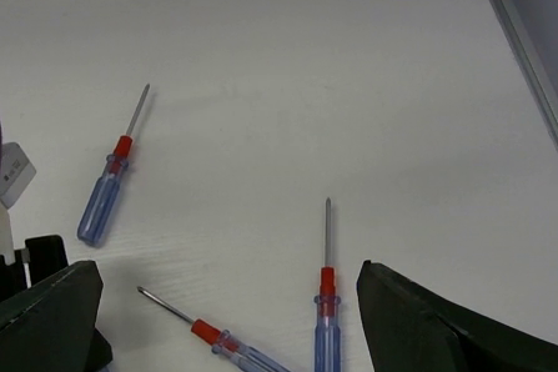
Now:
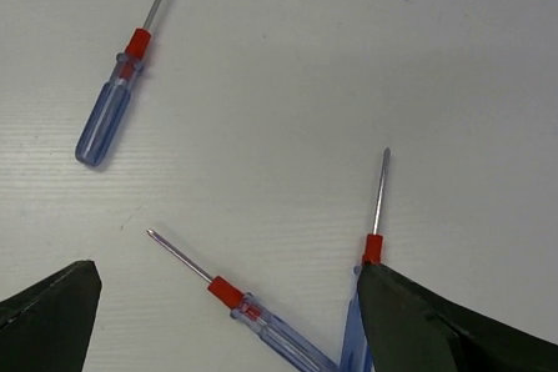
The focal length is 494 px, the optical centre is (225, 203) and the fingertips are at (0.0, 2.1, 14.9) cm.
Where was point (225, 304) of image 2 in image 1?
[206, 342]
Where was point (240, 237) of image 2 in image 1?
[215, 286]
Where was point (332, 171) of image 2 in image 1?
[285, 223]
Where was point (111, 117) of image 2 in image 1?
[104, 203]
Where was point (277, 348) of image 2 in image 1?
out of view
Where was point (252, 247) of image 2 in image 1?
[226, 293]
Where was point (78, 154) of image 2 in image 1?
[79, 234]
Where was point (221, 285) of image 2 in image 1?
[202, 326]
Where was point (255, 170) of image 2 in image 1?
[223, 231]
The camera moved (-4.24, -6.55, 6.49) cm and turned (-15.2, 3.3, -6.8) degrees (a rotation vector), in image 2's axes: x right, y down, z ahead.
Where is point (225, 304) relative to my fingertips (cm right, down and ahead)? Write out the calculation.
Match in image 1: (206, 342)
Lens distortion: small
Corrected for the turn = (206, 342) rotated by (15.2, -3.3, 6.8) degrees = (170, 203)
Shift in y = 203 − 304 = -101 px
Pixels from centre = 203 − 203 = 0 px
Depth = (focal length × move down − pixels from centre × move ahead) / shift = (494 × (-6.55) − 0 × 6.49) / (-101) = (-3235.7 − 0) / (-101) = -3235.7 / (-101) = 32.0 cm
Right of the camera = (x − centre x) × depth / focal length = (225 − 225) × 32.0 / 494 = 0.0 cm
Down from the camera = (y − centre y) × depth / focal length = (304 − 203) × 32.0 / 494 = 6.5 cm
From the fingertips = (right, down, depth) − fingertips = (0.0, 6.5, 32.0) − (0.0, 2.1, 14.9) = (0.0, 4.4, 17.1) cm
Between the fingers? no
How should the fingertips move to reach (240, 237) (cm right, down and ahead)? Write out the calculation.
Match in image 1: (215, 286)
Lens distortion: small
Corrected for the turn = (215, 286) rotated by (15.2, -3.3, 6.8) degrees = (185, 151)
Shift in y = 151 − 237 = -86 px
Pixels from centre = 151 − 203 = -52 px
Depth = (focal length × move down − pixels from centre × move ahead) / shift = (494 × (-6.55) − (-52) × 6.49) / (-86) = (-3235.7 − (-337.48)) / (-86) = -2898.22 / (-86) = 33.7 cm
Right of the camera = (x − centre x) × depth / focal length = (240 − 225) × 33.7 / 494 = 1.0 cm
Down from the camera = (y − centre y) × depth / focal length = (237 − 203) × 33.7 / 494 = 2.3 cm
From the fingertips = (right, down, depth) − fingertips = (1.0, 2.3, 33.7) − (0.0, 2.1, 14.9) = (1.0, 0.2, 18.8) cm
Between the fingers? no
